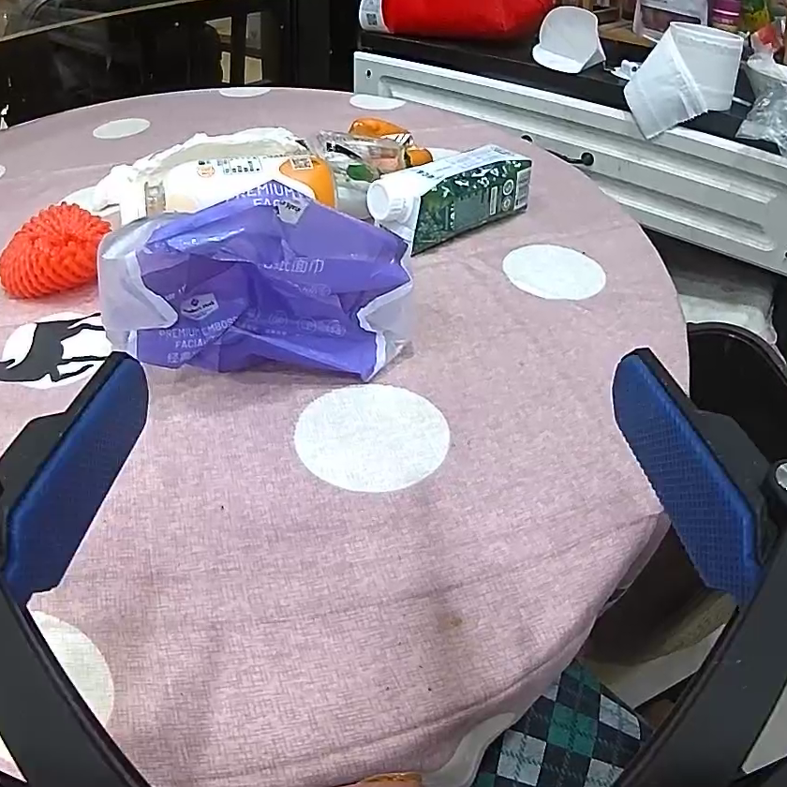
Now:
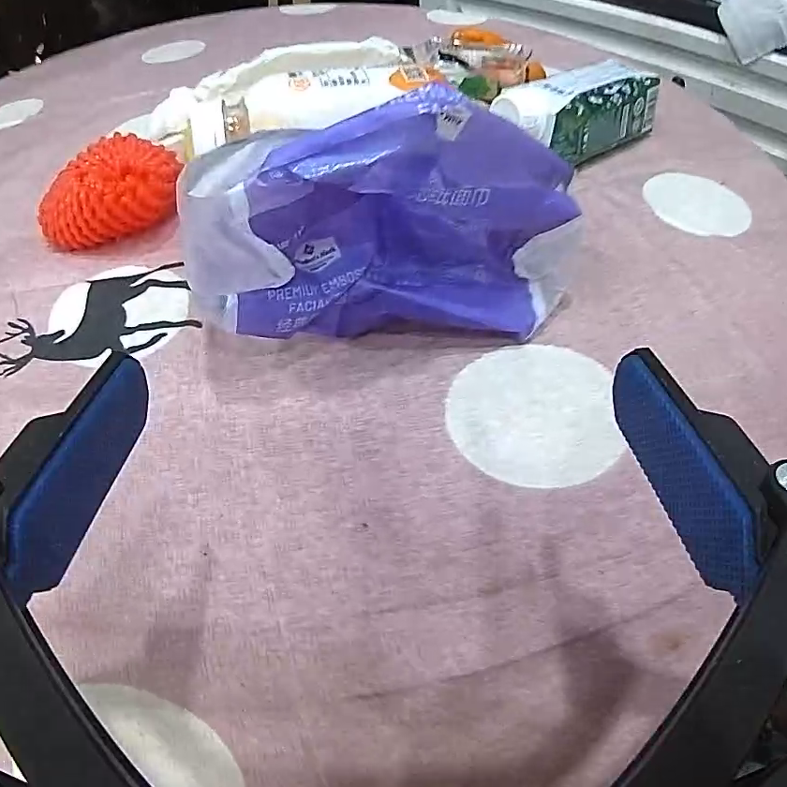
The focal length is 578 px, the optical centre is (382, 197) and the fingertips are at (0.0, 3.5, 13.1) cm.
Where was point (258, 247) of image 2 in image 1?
[149, 298]
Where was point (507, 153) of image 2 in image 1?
[343, 233]
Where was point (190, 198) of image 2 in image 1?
[103, 260]
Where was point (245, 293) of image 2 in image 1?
[141, 331]
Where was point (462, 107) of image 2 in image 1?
[299, 199]
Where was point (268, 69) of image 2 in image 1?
[184, 157]
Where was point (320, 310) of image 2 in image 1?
[200, 348]
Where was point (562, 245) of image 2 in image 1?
[398, 307]
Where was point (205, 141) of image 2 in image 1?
[130, 214]
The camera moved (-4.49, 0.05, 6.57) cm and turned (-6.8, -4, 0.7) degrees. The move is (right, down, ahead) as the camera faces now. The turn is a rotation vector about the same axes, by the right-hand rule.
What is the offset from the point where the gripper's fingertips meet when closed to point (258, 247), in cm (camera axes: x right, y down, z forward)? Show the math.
In image 1: (149, 298)
Lens distortion: too large to triangulate
Estimated depth ≈ 17.6 cm
Right of the camera = (x - centre x) · depth / focal length = (258 - 382) · 17.6 / 578 = -3.8 cm
Down from the camera = (y - centre y) · depth / focal length = (247 - 197) · 17.6 / 578 = 1.5 cm
Offset = (right, down, depth) - fingertips = (-3.8, 1.5, 17.6) - (0.0, 3.5, 13.1) = (-3.8, -2.0, 4.5) cm
Would the fingertips close on that exact spot? no
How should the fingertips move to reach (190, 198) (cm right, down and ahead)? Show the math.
In image 1: (103, 260)
Lens distortion: too large to triangulate
Estimated depth ≈ 17.1 cm
Right of the camera ≈ -5.9 cm
Down from the camera ≈ 0.0 cm
Offset = (right, down, depth) - fingertips = (-5.9, 0.0, 17.1) - (0.0, 3.5, 13.1) = (-5.9, -3.5, 4.0) cm
Would the fingertips close on that exact spot? no
